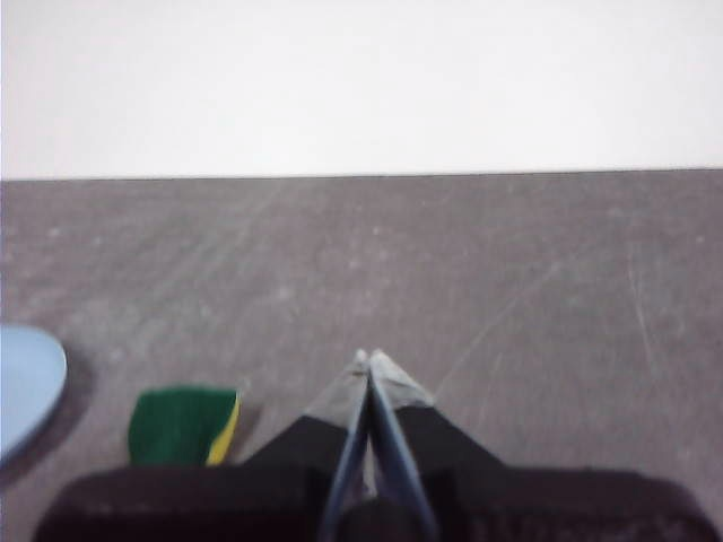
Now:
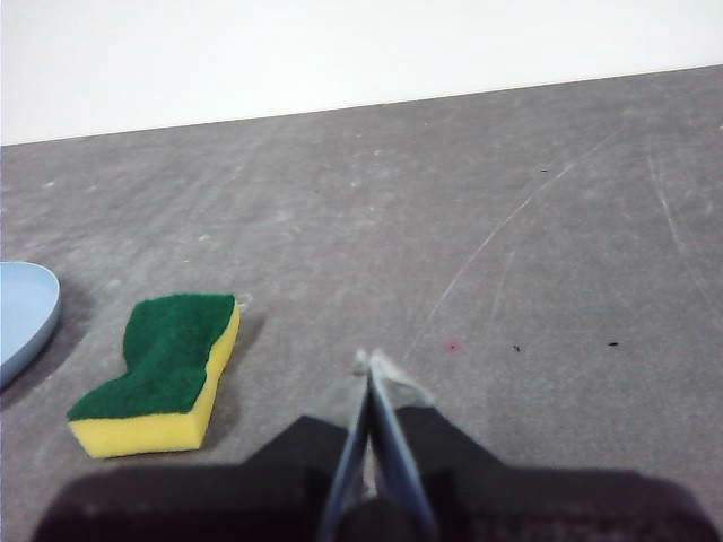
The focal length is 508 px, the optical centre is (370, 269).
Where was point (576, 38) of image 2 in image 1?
[568, 134]
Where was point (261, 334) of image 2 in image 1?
[258, 427]
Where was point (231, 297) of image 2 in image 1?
[232, 395]
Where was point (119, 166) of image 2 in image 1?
[125, 218]
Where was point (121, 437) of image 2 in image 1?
hidden
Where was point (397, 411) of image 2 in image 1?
on the gripper
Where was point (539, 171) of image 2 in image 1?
[527, 269]
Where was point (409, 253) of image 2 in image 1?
[402, 349]
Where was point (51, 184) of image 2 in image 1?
[56, 232]
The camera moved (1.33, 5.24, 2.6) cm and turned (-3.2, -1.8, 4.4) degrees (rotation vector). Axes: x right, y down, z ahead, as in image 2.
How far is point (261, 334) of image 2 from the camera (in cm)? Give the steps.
Match in image 1: (258, 427)
Lens distortion: small
With the camera's turn undone = (258, 427) rotated by (3.2, 1.8, -4.4) degrees = (287, 403)
Parallax in y = 403 - 334 = 69 px
Pixels from centre = 403 - 269 = 134 px
Depth = (focal length * move down - pixels from centre * move ahead) / parallax = (508 * 5.24 - 134 * 2.6) / 69 = (2661.92 - 348.4) / 69 = 2313.52 / 69 = 33.5 cm
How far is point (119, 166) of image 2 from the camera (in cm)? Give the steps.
Match in image 1: (125, 218)
Lens distortion: small
With the camera's turn undone = (125, 218) rotated by (3.2, 1.8, -4.4) degrees = (139, 208)
Parallax in y = 208 - 166 = 42 px
Pixels from centre = 208 - 269 = -61 px
Depth = (focal length * move down - pixels from centre * move ahead) / parallax = (508 * 5.24 - (-61) * 2.6) / 42 = (2661.92 - (-158.6)) / 42 = 2820.52 / 42 = 67.2 cm
